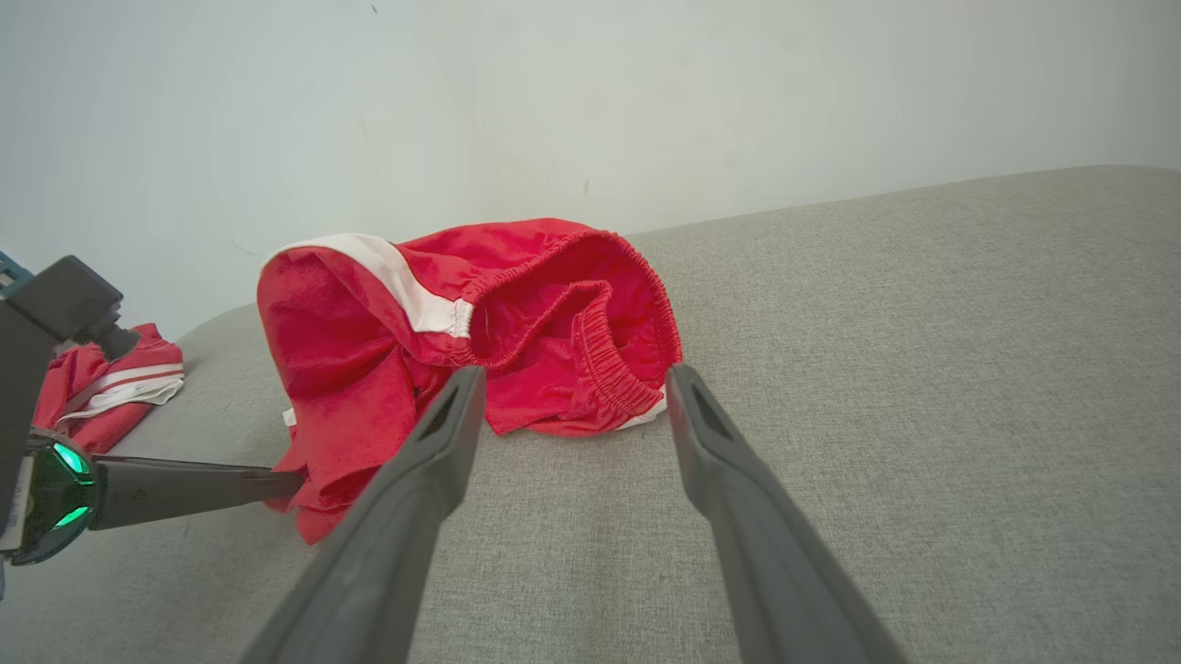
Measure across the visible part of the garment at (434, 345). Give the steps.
Real span: about 20.5 cm
Edges: (289, 399), (649, 267)
Span in pixels = sqrt((649 - 289)^2 + (399 - 267)^2) = 383 px
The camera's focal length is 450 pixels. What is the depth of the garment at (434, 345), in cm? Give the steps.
Depth = focal length * real span / span in pixels = 450 * 20.5 / 383 = 24.1 cm
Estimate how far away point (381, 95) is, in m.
0.535
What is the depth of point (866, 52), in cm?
45.0
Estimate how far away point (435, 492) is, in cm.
7.8
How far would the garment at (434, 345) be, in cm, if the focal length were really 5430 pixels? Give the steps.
Depth = focal length * real span / span in pixels = 5430 * 20.5 / 383 = 290.6 cm
